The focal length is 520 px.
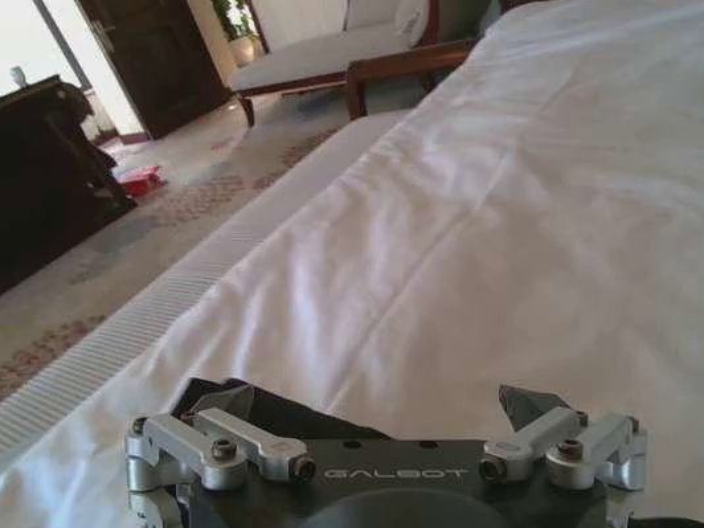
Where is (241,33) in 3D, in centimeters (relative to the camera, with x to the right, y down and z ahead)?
(-110.6, -230.9, 522.8)

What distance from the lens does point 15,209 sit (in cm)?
283.7

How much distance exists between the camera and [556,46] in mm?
943

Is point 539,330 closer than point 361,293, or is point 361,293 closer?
point 539,330

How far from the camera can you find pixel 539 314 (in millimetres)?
402

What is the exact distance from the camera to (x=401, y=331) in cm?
42.0

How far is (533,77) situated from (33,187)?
9.690 feet

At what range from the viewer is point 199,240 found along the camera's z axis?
2.40 meters

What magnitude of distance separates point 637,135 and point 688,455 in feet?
1.35

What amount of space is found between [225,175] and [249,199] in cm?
54.9

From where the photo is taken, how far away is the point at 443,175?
0.67 m

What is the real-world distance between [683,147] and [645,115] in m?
0.10

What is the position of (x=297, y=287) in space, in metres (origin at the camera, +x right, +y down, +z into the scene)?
(-0.059, 0.026, 0.556)

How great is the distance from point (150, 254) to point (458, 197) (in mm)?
2133

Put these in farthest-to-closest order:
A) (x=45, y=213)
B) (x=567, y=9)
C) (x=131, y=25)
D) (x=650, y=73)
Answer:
(x=131, y=25), (x=45, y=213), (x=567, y=9), (x=650, y=73)

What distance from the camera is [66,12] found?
4.16 meters

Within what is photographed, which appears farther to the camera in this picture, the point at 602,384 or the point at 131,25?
the point at 131,25

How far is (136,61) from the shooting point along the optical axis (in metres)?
4.39

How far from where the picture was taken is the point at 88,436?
1.493 feet

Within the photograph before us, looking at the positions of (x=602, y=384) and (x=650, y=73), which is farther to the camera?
(x=650, y=73)

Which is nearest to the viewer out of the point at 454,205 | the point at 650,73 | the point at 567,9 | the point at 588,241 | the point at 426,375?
the point at 426,375

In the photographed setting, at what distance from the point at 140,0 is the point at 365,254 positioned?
473.0 centimetres

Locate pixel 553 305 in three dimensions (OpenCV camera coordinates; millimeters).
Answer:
(159, 32, 406)
